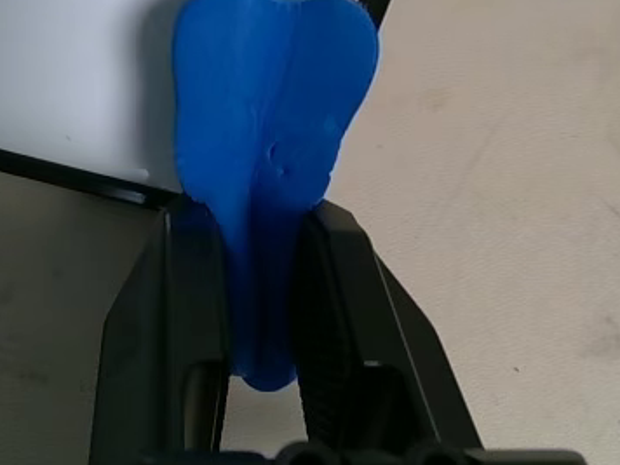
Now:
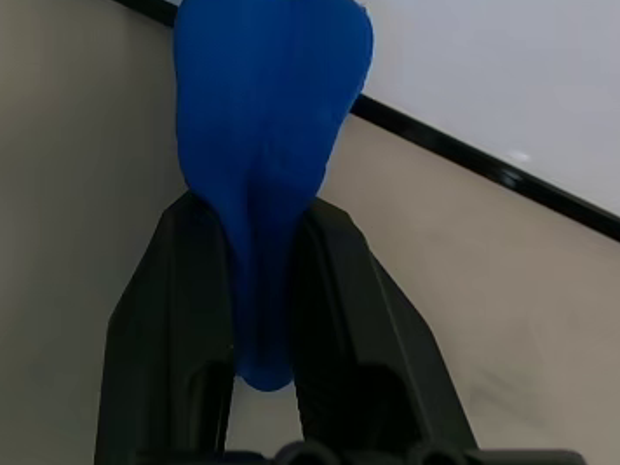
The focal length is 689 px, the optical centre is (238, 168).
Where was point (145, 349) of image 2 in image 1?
on the gripper
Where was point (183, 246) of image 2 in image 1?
on the gripper
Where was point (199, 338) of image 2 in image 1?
on the gripper
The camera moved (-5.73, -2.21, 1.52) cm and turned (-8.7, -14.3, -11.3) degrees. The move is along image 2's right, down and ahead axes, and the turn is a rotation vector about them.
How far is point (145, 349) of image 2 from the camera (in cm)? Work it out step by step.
Same point in image 1: it moves with the camera, so can't triangulate
Depth ≈ 8.7 cm
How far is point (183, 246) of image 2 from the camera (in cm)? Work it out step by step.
Same point in image 1: it moves with the camera, so can't triangulate
Depth ≈ 10.4 cm
